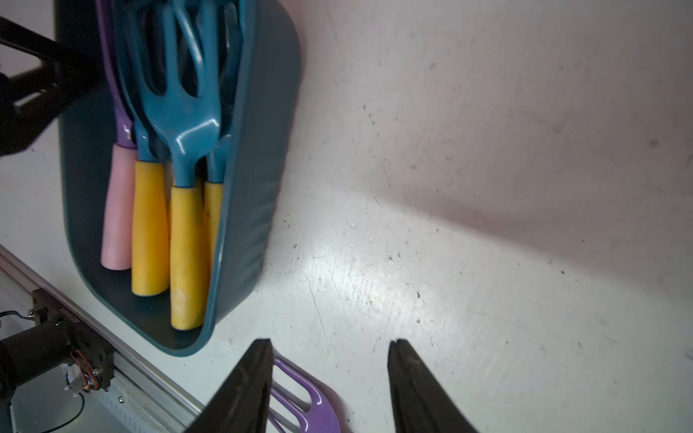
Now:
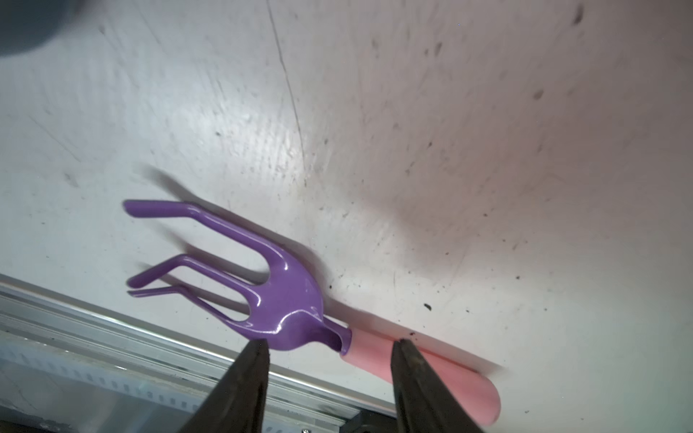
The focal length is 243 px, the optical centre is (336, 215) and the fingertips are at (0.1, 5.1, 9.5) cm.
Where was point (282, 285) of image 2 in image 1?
[318, 414]
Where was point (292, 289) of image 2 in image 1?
[324, 419]
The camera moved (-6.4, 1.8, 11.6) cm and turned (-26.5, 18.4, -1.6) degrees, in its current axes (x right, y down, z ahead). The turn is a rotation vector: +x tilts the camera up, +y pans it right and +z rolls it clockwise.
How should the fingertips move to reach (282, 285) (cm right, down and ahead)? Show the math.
Match in image 1: (318, 414)
Lens distortion: small
Without the rotation = (318, 414) rotated by (26.5, -18.4, 1.6) degrees = (243, 276)
Shift in x = 243 − 282 = -39 px
Pixels from centre = 243 − 336 = -93 px
Depth = (focal length × move right − pixels from centre × move ahead) ÷ shift = (243 × (-6.4) − (-93) × 11.6) ÷ (-39) = (-1555.2 − (-1078.8)) ÷ (-39) = -476.4 ÷ (-39) = 12.2 cm
Right of the camera ≈ -2.7 cm
Down from the camera ≈ 3.3 cm
From the fingertips = (right, down, depth) − fingertips = (-2.7, 3.3, 12.2) − (0.1, 5.1, 9.5) = (-2.8, -1.8, 2.7) cm
If I closed now, would that point be between the fingertips? no
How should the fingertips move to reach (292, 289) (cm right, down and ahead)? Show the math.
Match in image 1: (324, 419)
Lens distortion: small
Without the rotation = (324, 419) rotated by (26.5, -18.4, 1.6) degrees = (249, 278)
Shift in x = 249 − 292 = -43 px
Pixels from centre = 249 − 336 = -87 px
Depth = (focal length × move right − pixels from centre × move ahead) ÷ shift = (243 × (-6.4) − (-87) × 11.6) ÷ (-43) = (-1555.2 − (-1009.2)) ÷ (-43) = -546 ÷ (-43) = 12.7 cm
Right of the camera ≈ -2.3 cm
Down from the camera ≈ 3.6 cm
From the fingertips = (right, down, depth) − fingertips = (-2.3, 3.6, 12.7) − (0.1, 5.1, 9.5) = (-2.4, -1.5, 3.2) cm
If I closed now, would that point be between the fingertips? no
